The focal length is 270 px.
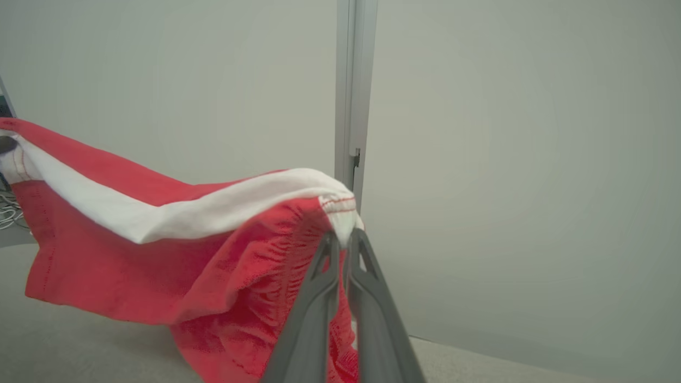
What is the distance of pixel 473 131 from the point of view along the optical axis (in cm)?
42.2

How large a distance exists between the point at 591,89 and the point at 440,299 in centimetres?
43.4

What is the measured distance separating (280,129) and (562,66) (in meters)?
0.452

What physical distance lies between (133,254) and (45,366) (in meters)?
0.185

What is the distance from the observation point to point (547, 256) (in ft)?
1.470

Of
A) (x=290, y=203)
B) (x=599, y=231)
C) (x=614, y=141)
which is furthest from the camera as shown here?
(x=599, y=231)

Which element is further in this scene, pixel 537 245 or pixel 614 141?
pixel 537 245

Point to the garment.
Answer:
(153,251)

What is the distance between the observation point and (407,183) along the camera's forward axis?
19.21 inches

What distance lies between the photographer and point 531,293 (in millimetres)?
480

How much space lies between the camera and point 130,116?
0.647 meters

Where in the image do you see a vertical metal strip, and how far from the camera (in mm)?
(352, 104), 481 mm

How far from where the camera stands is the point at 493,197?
445mm

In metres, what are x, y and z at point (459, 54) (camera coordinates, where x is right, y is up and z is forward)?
(0.169, 0.194, 0.395)

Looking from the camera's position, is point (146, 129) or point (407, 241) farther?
point (146, 129)

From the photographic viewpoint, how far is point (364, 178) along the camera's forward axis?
1.684ft

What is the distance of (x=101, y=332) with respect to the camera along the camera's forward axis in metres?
0.273

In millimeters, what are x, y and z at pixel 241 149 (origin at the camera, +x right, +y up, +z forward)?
(-214, 91, 586)

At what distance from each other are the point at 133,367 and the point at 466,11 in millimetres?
569
